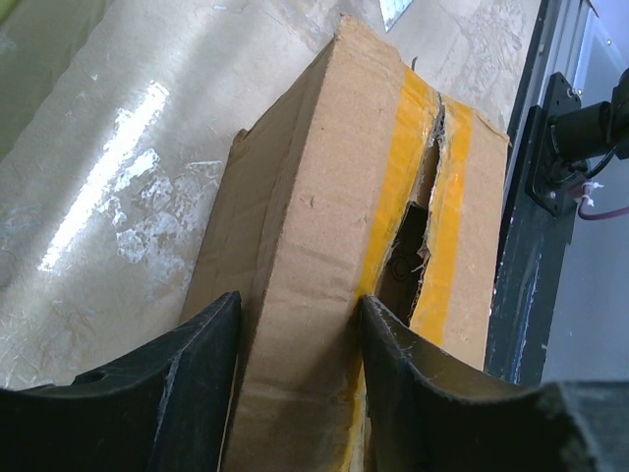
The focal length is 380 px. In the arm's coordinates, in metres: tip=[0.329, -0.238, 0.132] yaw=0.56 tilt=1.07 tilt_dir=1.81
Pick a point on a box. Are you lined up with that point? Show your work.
Box: at (361, 189)
Going straight down, the gripper lands at: (299, 302)
Gap right in the picture ~ 0.015 m
Gap up in the picture ~ 0.043 m
Picture right, in the arm's axes = (cos(yaw), sin(yaw)) = (cos(0.56), sin(0.56)) = (0.847, 0.531)
Picture up, in the arm's axes = (-sin(yaw), cos(yaw)) = (-0.531, 0.847)
Move = gap right * picture right + gap up * picture up = 0.015 * (0.847, 0.531) + 0.043 * (-0.531, 0.847) = (-0.010, 0.044) m
New position = tip + move = (0.329, -0.238) + (-0.010, 0.044) = (0.319, -0.194) m
Distance to move = sqrt((-0.010)**2 + 0.044**2) = 0.045 m
Lined up (within 0.02 m)? 0.045 >= 0.02, so no
